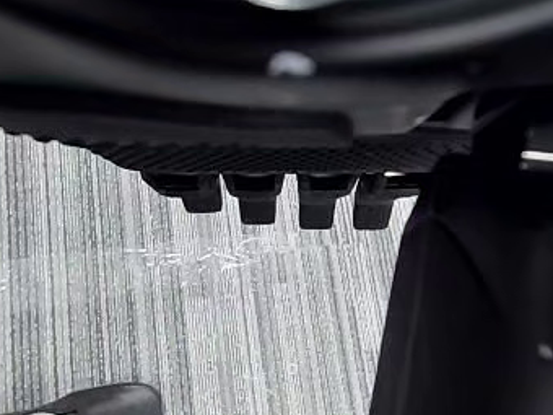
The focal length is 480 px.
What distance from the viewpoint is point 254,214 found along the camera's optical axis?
147mm

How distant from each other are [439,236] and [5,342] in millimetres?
618

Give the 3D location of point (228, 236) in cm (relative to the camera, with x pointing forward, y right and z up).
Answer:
(60.5, -5.9, -3.7)

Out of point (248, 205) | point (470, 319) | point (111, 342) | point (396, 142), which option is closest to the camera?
point (470, 319)

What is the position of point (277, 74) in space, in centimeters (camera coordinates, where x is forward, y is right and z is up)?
(5.2, 0.0, 1.4)

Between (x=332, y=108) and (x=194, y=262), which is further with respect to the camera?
(x=194, y=262)

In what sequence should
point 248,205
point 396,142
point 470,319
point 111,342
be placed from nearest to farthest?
point 470,319 < point 396,142 < point 248,205 < point 111,342

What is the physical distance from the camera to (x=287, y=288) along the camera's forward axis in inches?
23.48

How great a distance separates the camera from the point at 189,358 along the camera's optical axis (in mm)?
570

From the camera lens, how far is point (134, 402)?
53.4 centimetres

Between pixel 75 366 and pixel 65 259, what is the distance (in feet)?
0.408

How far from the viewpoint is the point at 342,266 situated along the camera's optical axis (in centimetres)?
60.8

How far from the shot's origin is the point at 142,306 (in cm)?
57.8

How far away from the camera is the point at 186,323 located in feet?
1.896

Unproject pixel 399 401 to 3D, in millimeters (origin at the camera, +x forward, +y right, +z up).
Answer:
(58, 15, -24)

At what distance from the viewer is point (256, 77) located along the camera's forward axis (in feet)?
0.172

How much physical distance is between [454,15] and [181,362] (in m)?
0.573

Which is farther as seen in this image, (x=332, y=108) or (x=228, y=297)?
(x=228, y=297)

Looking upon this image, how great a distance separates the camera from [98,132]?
6.2 cm

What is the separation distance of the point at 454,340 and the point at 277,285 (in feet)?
1.817

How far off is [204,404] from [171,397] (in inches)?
1.51

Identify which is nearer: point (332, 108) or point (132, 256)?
point (332, 108)

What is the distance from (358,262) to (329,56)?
1.887 ft
